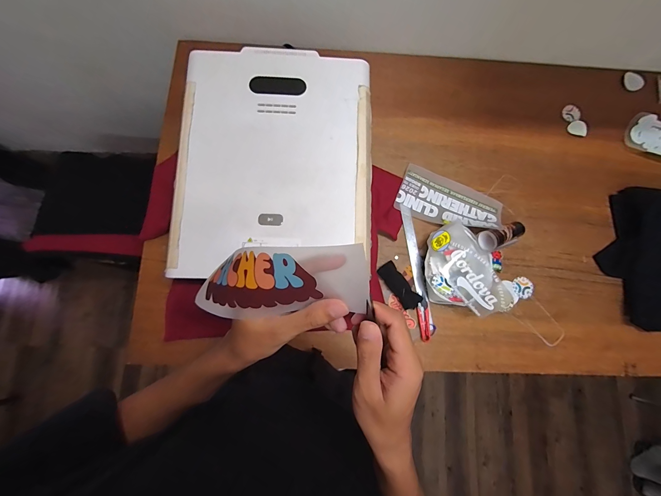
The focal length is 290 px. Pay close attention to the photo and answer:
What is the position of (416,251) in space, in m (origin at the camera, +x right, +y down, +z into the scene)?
(0.228, 0.009, 0.768)

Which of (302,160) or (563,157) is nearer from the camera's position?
(302,160)

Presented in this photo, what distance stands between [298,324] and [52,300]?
178.7cm

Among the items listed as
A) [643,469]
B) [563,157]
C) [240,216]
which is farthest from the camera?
[643,469]

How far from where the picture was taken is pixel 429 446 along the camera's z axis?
1395mm

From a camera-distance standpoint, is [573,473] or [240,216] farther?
[573,473]

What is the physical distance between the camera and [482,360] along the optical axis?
0.73 metres

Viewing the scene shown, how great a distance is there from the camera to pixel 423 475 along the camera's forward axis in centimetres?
137.1

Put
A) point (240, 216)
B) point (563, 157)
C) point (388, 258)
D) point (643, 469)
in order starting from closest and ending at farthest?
point (240, 216), point (388, 258), point (563, 157), point (643, 469)

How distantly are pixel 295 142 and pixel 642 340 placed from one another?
100.0cm

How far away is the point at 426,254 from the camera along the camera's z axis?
2.393 feet

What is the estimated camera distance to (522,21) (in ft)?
2.81

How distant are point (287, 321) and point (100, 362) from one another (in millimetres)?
1740

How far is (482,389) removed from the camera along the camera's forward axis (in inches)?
57.65

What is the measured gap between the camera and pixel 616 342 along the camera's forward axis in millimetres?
755

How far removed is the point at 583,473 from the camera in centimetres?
143.4

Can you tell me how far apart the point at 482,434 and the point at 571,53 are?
5.229 ft

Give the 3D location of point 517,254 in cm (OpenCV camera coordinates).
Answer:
(49.6, 1.6, 77.4)

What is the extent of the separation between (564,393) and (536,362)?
1097mm

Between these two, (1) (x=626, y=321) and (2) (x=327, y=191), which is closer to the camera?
(2) (x=327, y=191)

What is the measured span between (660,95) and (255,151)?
1.23 metres

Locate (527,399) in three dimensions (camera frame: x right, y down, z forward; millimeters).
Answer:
(989, 761, 1466)

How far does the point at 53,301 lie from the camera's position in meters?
1.42
